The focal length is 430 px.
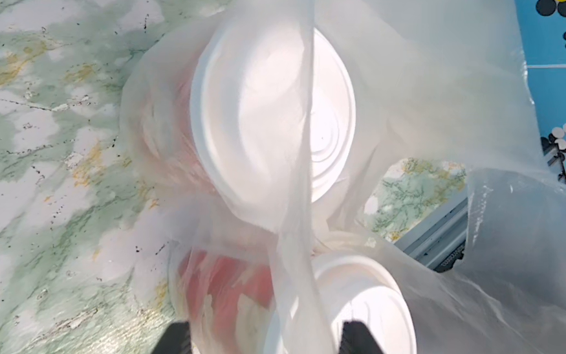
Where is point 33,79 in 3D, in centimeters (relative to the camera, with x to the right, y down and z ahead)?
(-17.4, -6.5, 28.5)

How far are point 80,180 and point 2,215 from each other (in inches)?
2.03

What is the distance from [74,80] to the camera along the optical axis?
30.1cm

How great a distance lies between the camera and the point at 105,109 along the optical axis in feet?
1.04

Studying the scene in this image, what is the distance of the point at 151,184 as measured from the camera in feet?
1.12

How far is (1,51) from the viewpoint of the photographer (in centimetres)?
27.2

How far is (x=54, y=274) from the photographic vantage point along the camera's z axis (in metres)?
0.30

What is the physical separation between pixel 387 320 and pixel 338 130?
90 millimetres

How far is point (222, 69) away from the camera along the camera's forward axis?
0.18 m

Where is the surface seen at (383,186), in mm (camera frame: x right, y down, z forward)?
(111, 5, 504)

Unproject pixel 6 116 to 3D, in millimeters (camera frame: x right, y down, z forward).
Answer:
(-186, -39, 278)

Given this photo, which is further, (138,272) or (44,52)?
(138,272)

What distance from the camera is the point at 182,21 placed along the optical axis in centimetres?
34.9

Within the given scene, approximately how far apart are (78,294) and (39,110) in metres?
0.12

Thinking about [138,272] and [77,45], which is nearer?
[77,45]

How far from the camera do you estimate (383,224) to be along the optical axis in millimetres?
505

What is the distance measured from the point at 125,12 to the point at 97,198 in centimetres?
13.5

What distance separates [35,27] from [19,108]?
55 mm

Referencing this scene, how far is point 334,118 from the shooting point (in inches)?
8.66

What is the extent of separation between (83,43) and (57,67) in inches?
1.00
